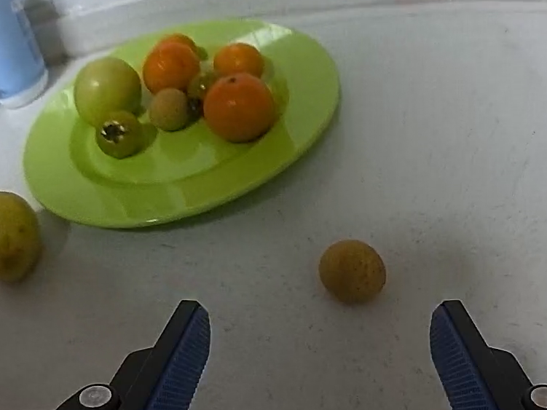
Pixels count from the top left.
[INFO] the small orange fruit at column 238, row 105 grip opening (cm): 4
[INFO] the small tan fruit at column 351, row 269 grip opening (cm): 3
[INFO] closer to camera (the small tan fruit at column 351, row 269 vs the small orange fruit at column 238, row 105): small tan fruit
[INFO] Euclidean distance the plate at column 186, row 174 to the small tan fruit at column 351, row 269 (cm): 12
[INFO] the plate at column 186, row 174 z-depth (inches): 10
